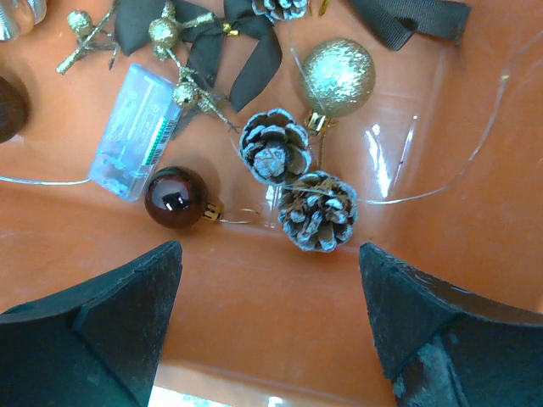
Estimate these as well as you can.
Prompt: Would the dark ball at (176, 197) make it through a 6cm-wide passage? (yes/no)
Response: yes

Prompt: Work out how far the gold ball at (163, 29) is from the camera's viewpoint. Give it in cm. Just the number.
Response: 18.0

Prompt: How wide is the gold ball at (163, 29) from the gripper's point of view? Give it in cm. Just the number.
Response: 1.6

